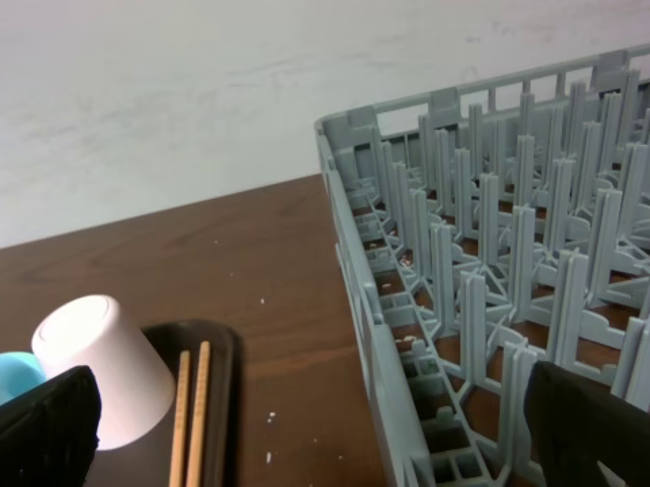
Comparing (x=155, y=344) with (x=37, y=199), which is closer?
(x=155, y=344)

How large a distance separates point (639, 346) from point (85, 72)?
58.6 centimetres

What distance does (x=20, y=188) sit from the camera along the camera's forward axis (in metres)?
0.569

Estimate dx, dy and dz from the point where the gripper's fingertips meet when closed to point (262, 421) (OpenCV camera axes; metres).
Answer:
(-0.037, 0.083, 0.193)

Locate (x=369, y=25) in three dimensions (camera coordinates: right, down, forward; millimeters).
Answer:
(53, -266, 534)

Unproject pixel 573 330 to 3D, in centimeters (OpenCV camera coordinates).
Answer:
(13.7, 4.8, 24.9)

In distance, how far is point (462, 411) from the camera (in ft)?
0.826

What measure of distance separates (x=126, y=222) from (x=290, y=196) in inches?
9.34

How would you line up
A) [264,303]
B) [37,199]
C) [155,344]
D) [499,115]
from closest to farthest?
[155,344]
[264,303]
[499,115]
[37,199]

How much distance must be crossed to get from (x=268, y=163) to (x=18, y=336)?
1.170ft

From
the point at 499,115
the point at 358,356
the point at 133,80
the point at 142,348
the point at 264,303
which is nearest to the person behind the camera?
the point at 142,348

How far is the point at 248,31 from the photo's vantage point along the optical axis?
516 mm

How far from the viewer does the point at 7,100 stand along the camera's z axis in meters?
0.512

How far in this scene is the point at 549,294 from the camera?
1.103 feet

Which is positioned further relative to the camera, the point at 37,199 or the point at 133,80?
the point at 37,199

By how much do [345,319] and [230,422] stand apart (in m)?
0.119

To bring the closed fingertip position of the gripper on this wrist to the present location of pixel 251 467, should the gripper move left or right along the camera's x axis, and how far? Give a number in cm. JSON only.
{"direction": "left", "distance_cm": 3.9}

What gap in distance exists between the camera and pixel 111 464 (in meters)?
0.275

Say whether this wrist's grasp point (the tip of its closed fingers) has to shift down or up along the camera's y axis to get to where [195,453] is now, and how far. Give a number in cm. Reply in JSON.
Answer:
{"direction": "down", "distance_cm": 9.5}

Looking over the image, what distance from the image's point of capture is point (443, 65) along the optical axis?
0.572 m

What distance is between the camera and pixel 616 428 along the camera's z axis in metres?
0.072

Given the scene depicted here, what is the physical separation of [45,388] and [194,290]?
36.5 centimetres

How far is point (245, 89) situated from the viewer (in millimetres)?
550

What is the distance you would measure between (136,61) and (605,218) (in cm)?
50.7

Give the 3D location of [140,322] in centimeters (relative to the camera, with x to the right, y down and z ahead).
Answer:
(-17.4, 7.4, 40.3)

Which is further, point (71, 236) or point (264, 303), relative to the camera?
point (71, 236)

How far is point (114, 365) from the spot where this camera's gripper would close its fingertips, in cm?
21.7
